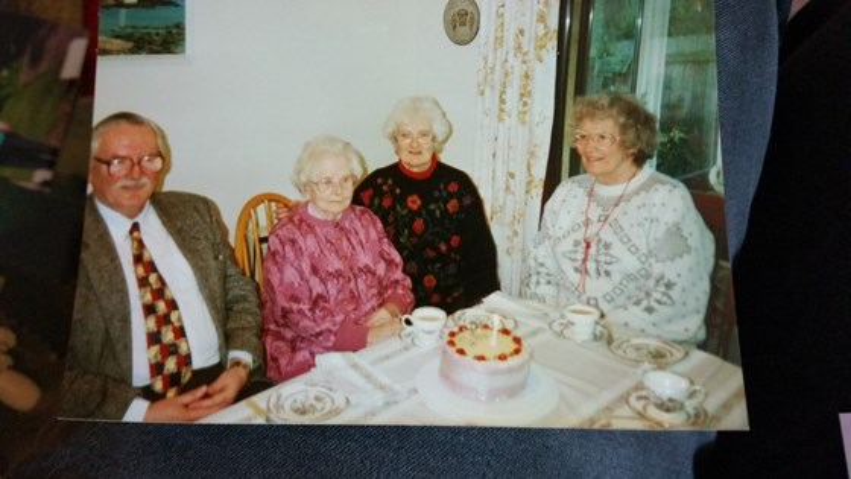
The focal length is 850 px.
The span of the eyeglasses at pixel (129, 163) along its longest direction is 15 centimeters.
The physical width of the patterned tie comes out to 8 centimeters.
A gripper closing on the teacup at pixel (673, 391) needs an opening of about 8 centimeters.
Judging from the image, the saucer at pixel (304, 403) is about 17 centimeters long.
